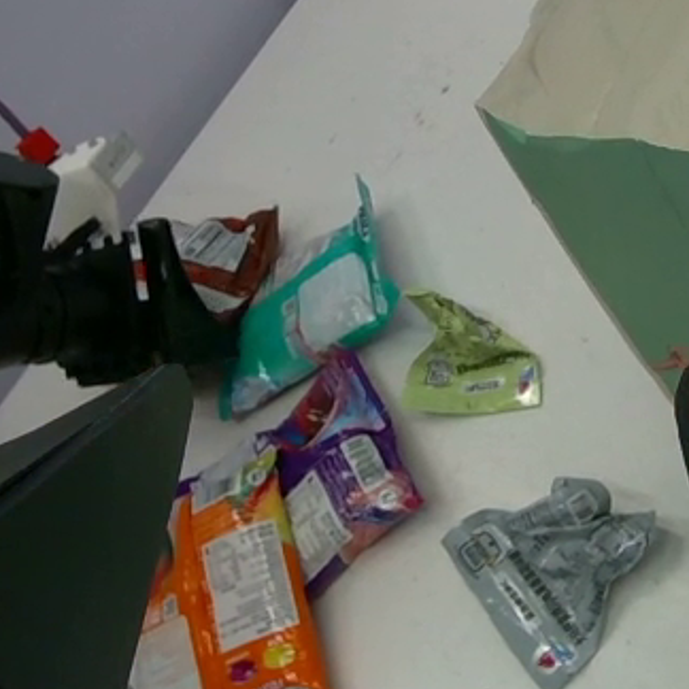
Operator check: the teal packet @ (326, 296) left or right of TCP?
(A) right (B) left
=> B
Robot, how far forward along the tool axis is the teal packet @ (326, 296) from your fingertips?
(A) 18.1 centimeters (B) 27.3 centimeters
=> B
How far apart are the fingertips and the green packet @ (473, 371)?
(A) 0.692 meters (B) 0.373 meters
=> B
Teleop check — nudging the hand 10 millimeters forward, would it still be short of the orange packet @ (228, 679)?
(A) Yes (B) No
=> A
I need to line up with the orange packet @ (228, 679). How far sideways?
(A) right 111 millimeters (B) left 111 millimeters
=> B
